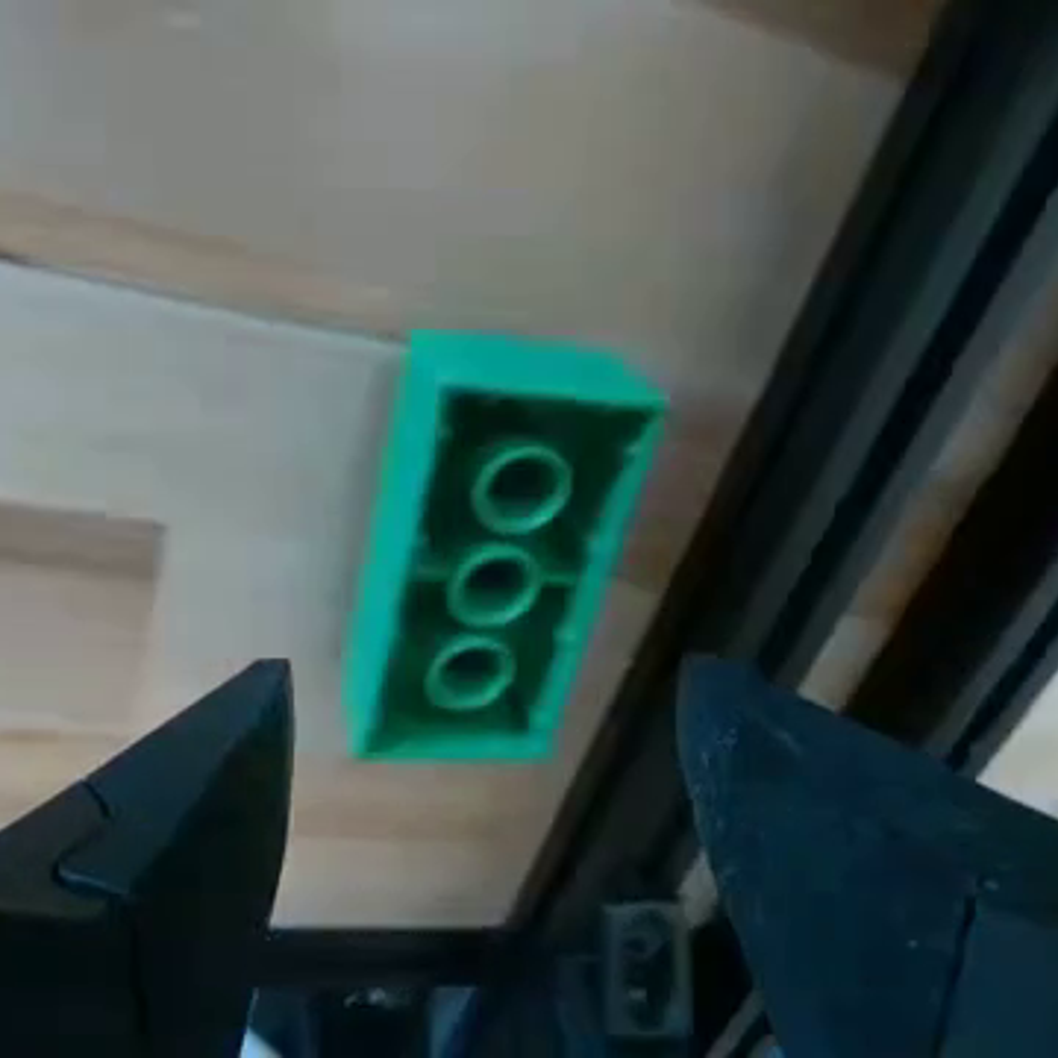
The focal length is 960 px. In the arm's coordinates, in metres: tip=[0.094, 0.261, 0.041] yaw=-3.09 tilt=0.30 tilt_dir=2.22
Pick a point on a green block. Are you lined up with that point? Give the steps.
Green block: at (492, 551)
Where the gripper would land: (449, 550)
Gap right in the picture ~ 0.006 m
Gap up in the picture ~ 0.000 m
Picture right, in the arm's axes = (cos(yaw), sin(yaw)) = (cos(-3.09), sin(-3.09)) = (-0.999, -0.052)
Picture up, in the arm's axes = (-sin(yaw), cos(yaw)) = (0.052, -0.999)
Move = gap right * picture right + gap up * picture up = 0.006 * (-0.999, -0.052) + 0.000 * (0.052, -0.999) = (-0.006, 0.000) m
Target = tip + move = (0.094, 0.261) + (-0.006, 0.000) = (0.088, 0.261) m
Length of the move = sqrt((-0.006)**2 + 0.000**2) = 0.006 m
Lined up (within 0.02 m)? 0.006 < 0.02, so yes
